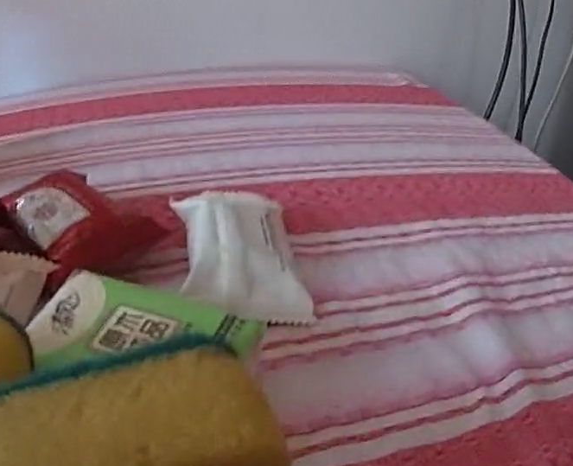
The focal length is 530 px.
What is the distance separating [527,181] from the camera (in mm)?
335

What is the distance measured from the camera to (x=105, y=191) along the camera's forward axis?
25.7cm

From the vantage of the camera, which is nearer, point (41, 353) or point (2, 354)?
point (2, 354)

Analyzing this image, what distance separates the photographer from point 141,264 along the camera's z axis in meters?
0.205

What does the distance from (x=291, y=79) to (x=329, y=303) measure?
29.2 centimetres

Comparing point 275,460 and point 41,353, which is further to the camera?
point 41,353

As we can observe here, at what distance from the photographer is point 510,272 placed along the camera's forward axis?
0.776ft

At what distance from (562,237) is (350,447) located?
0.203m

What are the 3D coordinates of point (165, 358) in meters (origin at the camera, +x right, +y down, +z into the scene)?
(-0.020, 0.021, 0.085)

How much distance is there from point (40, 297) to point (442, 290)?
0.517ft

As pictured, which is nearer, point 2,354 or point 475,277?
point 2,354

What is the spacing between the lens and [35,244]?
0.183 m

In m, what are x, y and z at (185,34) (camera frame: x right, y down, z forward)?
(-0.077, -0.173, 0.433)

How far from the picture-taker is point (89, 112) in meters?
0.354

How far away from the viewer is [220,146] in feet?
1.022

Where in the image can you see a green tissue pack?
(144, 326)

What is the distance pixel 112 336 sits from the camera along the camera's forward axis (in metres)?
0.136

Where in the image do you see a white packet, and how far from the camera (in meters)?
(244, 257), 0.192 meters

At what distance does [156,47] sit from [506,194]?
297 mm
